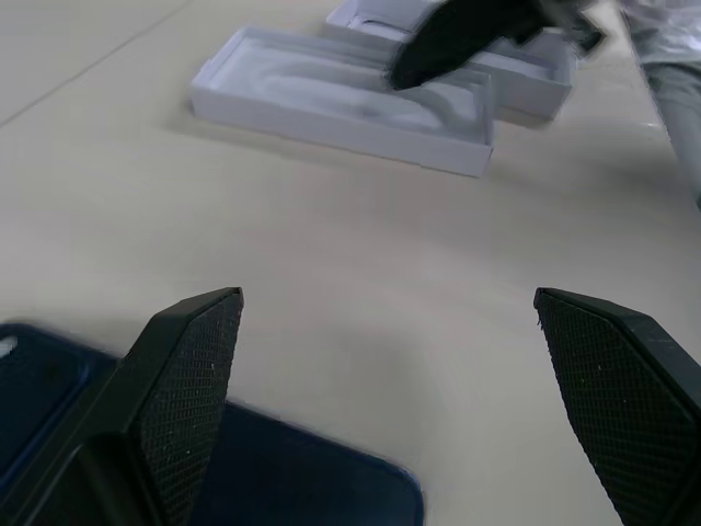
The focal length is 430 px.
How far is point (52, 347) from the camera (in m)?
0.137
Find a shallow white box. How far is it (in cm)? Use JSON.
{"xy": [296, 87], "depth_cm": 25.4}
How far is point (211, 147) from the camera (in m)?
0.213
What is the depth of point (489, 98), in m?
0.273
